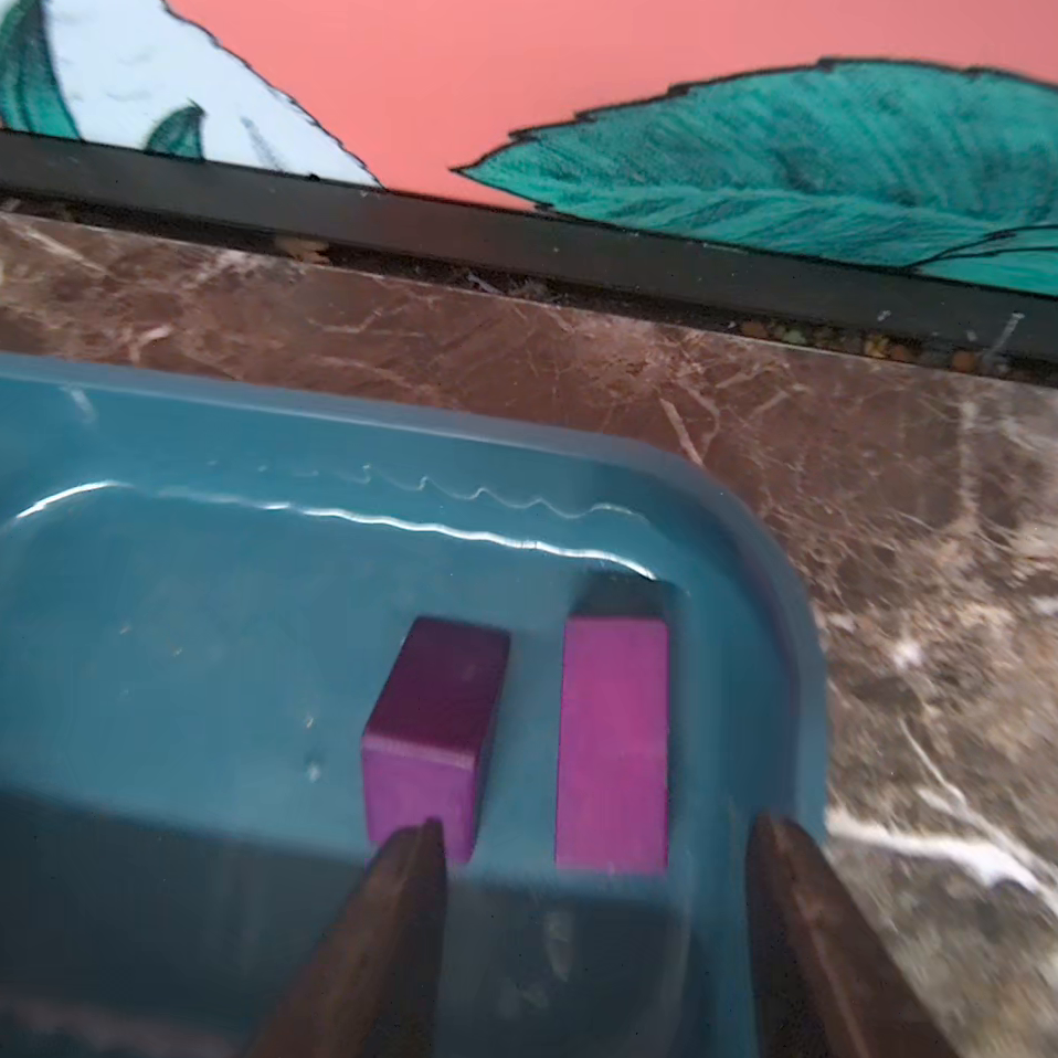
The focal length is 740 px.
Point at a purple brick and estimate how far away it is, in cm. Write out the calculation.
Location: (429, 731)
Opposite edges: (365, 725), (486, 747)
Size in pixels = √((486 − 365)² + (747 − 725)²) = 123 px
True size ≈ 3.0 cm
Depth = focal length × true size ÷ size in pixels = 740 × 3.0 ÷ 123 = 18.0 cm
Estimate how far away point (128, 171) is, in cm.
27.8
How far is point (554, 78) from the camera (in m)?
0.217
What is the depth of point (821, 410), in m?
0.234
